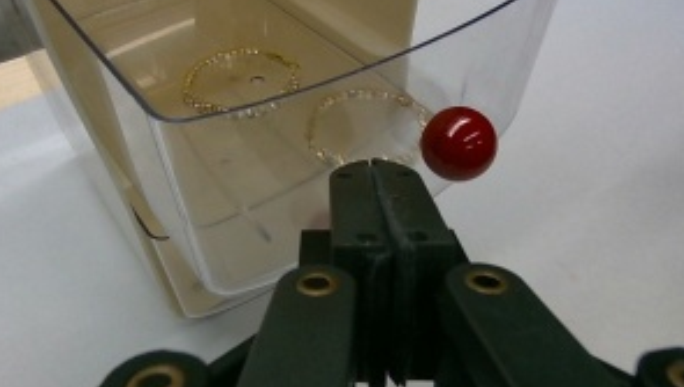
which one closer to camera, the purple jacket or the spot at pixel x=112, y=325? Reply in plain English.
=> I can't spot any purple jacket.
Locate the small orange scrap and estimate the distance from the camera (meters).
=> I can't find the small orange scrap in this picture.
Give the pixel coordinates of the red knob.
=> x=457, y=142
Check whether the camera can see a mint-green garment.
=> No.
I'd like to know which is nearer the camera: the spot at pixel x=260, y=265 or the spot at pixel x=42, y=200. Reply in plain English.
=> Closer: the spot at pixel x=260, y=265
I'm wondering how far the spot at pixel x=3, y=149 is from the spot at pixel x=666, y=242. [meters] Reply in plain English.
=> My estimate is 0.392 m.
